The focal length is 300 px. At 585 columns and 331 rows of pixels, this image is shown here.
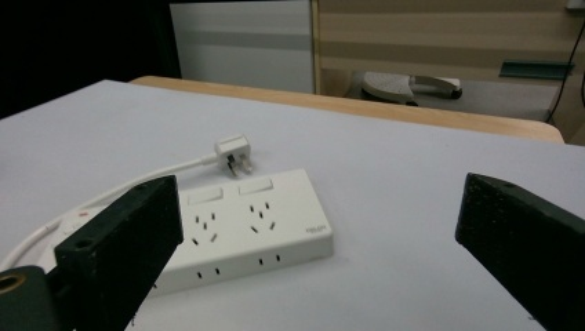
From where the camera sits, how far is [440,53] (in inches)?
48.60

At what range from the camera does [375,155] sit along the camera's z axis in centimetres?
33.4

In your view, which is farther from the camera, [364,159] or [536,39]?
[536,39]

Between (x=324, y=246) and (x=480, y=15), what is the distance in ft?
4.183

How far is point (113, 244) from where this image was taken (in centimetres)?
6.5

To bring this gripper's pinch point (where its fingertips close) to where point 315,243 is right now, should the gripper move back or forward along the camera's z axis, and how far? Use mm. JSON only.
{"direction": "forward", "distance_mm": 105}

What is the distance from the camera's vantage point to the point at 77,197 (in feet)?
1.020

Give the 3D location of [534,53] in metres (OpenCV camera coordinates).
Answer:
(0.899, -0.416, 1.103)

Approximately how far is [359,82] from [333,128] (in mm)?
1719

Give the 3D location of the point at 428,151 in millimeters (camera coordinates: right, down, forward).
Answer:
(152, -16, 333)

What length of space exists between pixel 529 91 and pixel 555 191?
6.356 feet

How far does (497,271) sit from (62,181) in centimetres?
40.8

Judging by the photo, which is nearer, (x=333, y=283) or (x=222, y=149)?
(x=333, y=283)

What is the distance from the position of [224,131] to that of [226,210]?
0.609ft

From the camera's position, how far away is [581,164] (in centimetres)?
29.4

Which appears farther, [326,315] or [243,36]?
[243,36]

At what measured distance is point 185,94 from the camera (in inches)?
20.97

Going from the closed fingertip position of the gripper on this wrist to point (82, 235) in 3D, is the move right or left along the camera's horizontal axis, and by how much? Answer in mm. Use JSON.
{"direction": "left", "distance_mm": 54}

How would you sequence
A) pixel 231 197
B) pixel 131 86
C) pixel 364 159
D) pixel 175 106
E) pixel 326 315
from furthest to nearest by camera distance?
pixel 131 86
pixel 175 106
pixel 364 159
pixel 231 197
pixel 326 315

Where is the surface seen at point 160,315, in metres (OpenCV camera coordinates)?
(-0.088, 0.100, 0.199)

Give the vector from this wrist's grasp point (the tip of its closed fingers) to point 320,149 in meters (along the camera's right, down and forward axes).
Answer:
(0.025, -0.025, 0.239)

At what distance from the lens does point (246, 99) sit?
19.37 inches

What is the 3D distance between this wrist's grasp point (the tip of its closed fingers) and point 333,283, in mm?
124

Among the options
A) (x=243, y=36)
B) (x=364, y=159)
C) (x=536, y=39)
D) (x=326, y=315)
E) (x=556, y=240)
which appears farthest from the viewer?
(x=243, y=36)

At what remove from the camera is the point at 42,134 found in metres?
0.446

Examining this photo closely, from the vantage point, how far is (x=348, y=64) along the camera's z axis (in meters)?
1.417

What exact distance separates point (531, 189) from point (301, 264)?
0.222 metres
